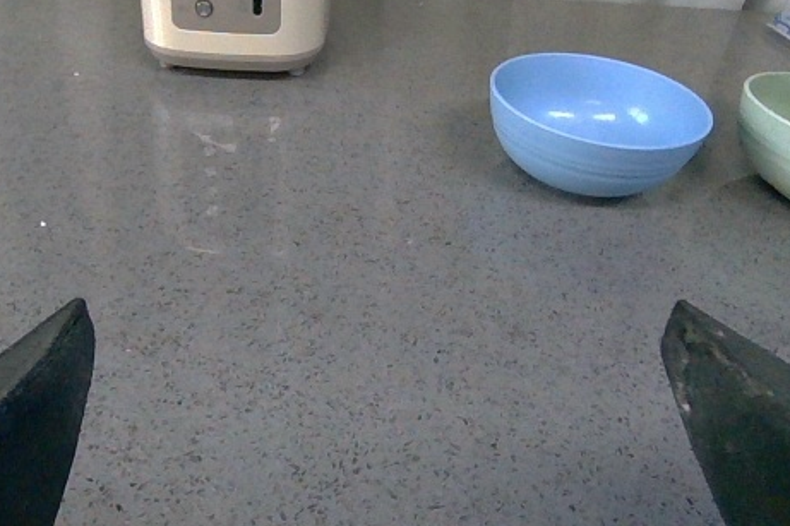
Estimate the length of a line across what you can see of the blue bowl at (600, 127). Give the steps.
Actual size ≈ 12.5 cm
Opposite edges: (494, 125), (712, 125)
Size in the image = 712 - 494 = 218 px
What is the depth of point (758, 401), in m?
0.081
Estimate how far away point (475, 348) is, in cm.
31.6
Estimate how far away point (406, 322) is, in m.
0.328
